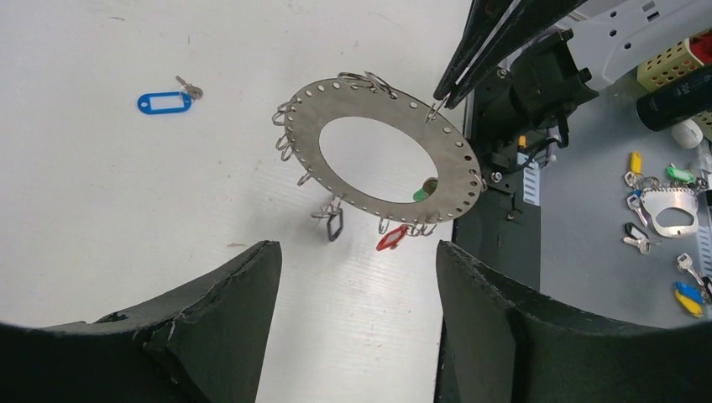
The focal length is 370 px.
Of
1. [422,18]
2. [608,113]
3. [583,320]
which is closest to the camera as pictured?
[583,320]

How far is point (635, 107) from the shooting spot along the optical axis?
0.641 meters

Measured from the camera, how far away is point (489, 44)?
0.150 meters

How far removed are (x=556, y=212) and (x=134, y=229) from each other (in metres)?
0.512

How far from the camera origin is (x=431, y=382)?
38.0cm

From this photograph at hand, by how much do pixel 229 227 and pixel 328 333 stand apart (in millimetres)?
142

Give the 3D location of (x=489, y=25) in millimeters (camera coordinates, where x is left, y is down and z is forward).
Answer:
(-51, -71, 144)

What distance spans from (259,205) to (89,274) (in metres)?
0.155

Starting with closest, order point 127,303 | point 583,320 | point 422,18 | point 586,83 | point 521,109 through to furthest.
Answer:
point 583,320
point 127,303
point 586,83
point 521,109
point 422,18

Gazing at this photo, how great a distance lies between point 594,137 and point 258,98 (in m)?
0.521

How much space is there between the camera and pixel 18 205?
0.302m

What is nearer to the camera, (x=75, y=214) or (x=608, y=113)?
(x=75, y=214)

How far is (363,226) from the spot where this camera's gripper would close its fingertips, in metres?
0.253

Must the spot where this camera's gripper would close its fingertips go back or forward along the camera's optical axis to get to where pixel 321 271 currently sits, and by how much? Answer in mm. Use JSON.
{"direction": "forward", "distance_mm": 224}

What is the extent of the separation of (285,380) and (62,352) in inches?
12.77

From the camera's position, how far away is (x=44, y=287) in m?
0.293

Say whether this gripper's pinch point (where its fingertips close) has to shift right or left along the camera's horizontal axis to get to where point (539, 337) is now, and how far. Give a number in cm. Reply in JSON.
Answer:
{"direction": "right", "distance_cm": 3.3}

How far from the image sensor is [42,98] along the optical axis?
1.082ft

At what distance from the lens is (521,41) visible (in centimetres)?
14.3

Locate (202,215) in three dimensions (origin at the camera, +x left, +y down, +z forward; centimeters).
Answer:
(15.2, 1.0, 34.9)

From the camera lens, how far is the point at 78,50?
0.352 meters

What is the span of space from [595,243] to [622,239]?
0.058 m

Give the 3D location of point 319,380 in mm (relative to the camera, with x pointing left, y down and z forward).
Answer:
(39, 167, 344)

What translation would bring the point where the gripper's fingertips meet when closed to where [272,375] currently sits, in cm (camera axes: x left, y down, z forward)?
(7.9, 13.8, 18.2)

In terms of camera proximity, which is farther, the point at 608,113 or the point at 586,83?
the point at 608,113

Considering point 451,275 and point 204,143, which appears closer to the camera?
point 451,275

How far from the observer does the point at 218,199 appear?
358 millimetres
